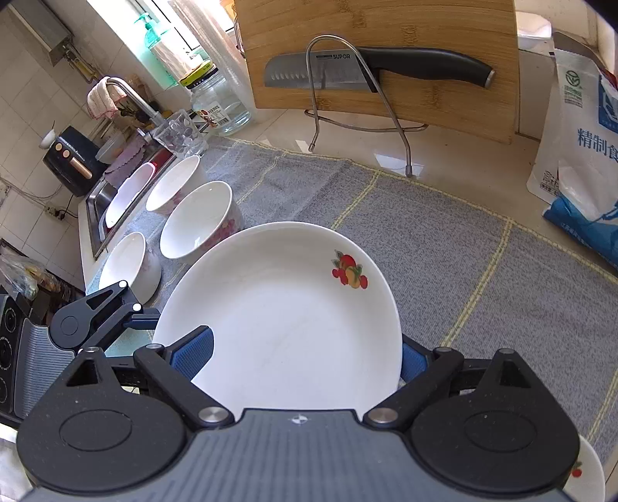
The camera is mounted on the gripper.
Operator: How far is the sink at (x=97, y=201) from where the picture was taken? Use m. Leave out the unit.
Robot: 0.937
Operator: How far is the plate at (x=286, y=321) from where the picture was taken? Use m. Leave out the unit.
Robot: 0.171
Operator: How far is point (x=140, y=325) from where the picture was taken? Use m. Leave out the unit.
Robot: 0.204
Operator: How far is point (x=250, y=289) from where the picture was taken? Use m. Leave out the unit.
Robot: 0.189
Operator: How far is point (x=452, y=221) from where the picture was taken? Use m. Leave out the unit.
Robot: 0.227
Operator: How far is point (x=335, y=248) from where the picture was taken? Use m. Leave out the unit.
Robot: 0.156
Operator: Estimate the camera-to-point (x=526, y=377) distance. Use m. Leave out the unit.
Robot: 0.062
